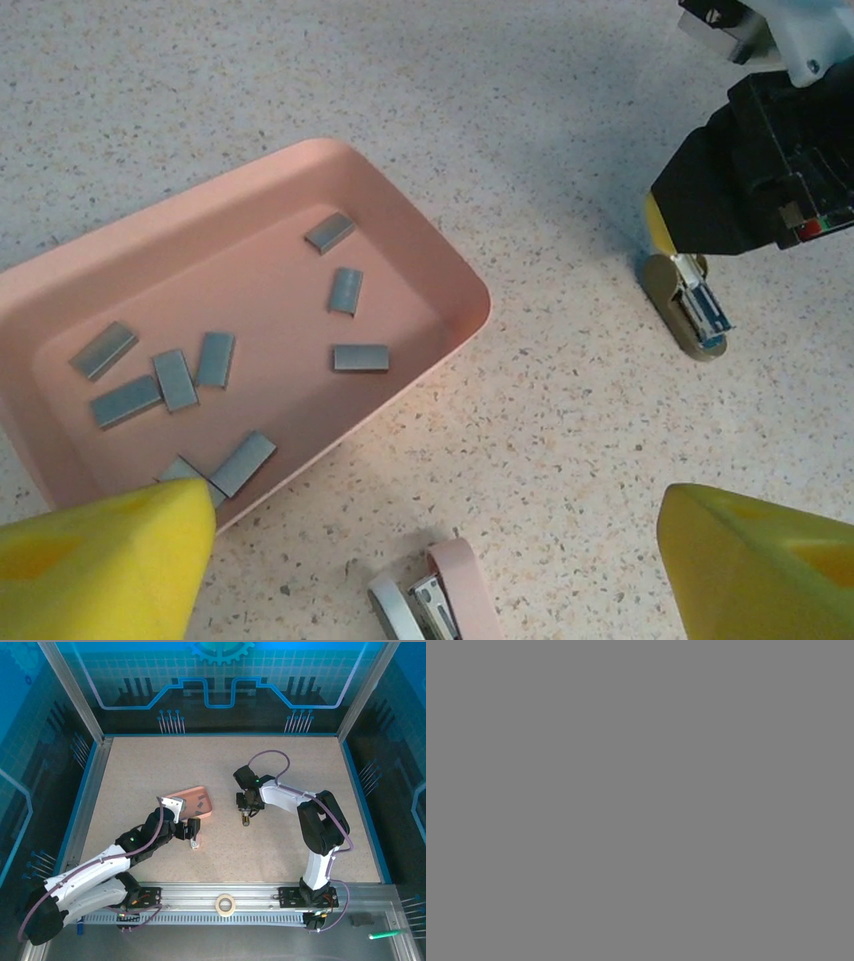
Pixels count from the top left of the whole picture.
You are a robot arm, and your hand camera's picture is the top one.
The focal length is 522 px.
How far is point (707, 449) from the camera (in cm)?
26.7
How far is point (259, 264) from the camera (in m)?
0.264
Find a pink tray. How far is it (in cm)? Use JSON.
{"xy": [268, 200], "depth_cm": 26.2}
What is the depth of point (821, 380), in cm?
30.3
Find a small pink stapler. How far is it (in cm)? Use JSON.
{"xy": [441, 607], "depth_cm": 19.0}
